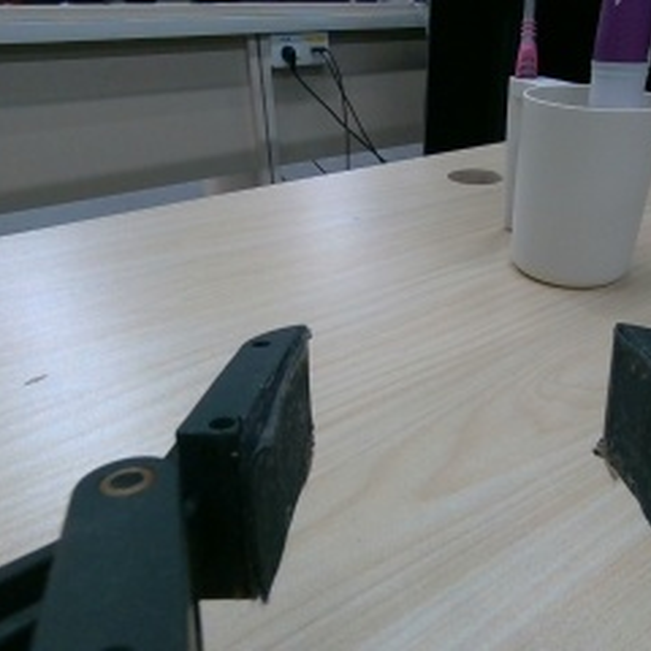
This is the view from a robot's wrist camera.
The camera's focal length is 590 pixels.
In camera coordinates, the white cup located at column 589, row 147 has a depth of 28.4 centimetres.
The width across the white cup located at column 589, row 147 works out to 6.7 centimetres.
